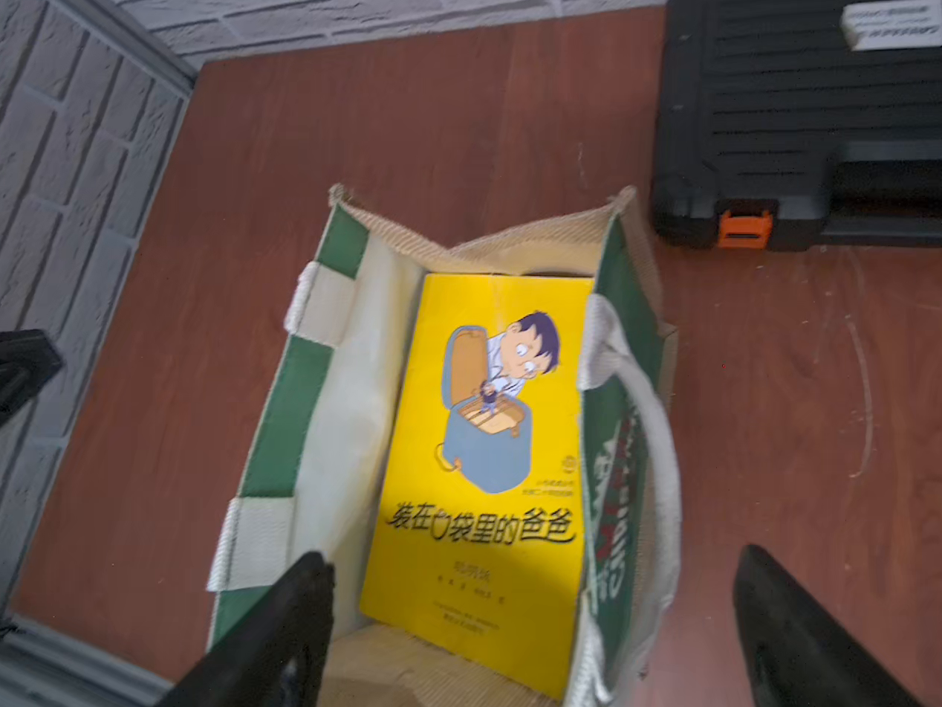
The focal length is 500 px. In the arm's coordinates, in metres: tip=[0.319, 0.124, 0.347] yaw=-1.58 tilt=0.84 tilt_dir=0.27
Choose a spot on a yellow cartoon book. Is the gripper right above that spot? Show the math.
Yellow cartoon book: pixel (478, 547)
Spot straight below the gripper: (668, 506)
Gap right in the picture ≈ -0.096 m
Gap up in the picture ≈ -0.016 m
Picture right, in the arm's axes = (cos(yaw), sin(yaw)) = (cos(-1.58), sin(-1.58)) = (-0.009, -1.000)
Picture up, in the arm's axes = (-sin(yaw), cos(yaw)) = (1.000, -0.009)
Move = gap right × picture right + gap up × picture up = -0.096 × (-0.009, -1.000) + (-0.016) × (1.000, -0.009) = (-0.015, 0.096) m
New position = tip + move = (0.319, 0.124) + (-0.015, 0.096) = (0.304, 0.220) m
Distance to move = √((-0.015)² + 0.096²) = 0.097 m
Lined up (within 0.02 m)? 0.097 ≥ 0.02, so no
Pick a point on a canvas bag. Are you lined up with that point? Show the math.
Canvas bag: pixel (398, 686)
Spot straight below the gripper: (668, 506)
Gap right in the picture ≈ -0.116 m
Gap up in the picture ≈ -0.068 m
Picture right, in the arm's axes = (cos(yaw), sin(yaw)) = (cos(-1.58), sin(-1.58)) = (-0.009, -1.000)
Picture up, in the arm's axes = (-sin(yaw), cos(yaw)) = (1.000, -0.009)
Move = gap right × picture right + gap up × picture up = -0.116 × (-0.009, -1.000) + (-0.068) × (1.000, -0.009) = (-0.067, 0.117) m
New position = tip + move = (0.319, 0.124) + (-0.067, 0.117) = (0.252, 0.241) m
Distance to move = √((-0.067)² + 0.117²) = 0.135 m
Lined up (within 0.02 m)? 0.135 ≥ 0.02, so no
